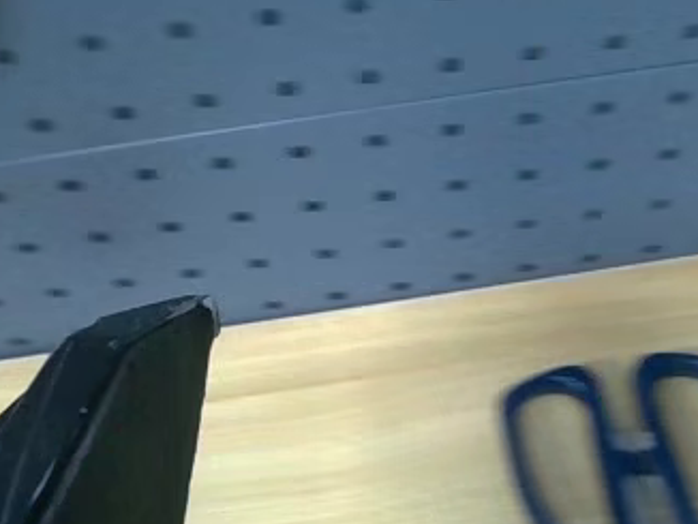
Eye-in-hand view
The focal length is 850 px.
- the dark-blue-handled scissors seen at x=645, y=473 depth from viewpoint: 257 mm
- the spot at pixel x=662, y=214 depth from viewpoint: 323 mm
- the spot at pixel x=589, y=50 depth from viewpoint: 260 mm
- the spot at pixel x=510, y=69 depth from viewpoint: 264 mm
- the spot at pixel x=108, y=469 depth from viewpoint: 73 mm
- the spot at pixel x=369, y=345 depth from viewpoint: 305 mm
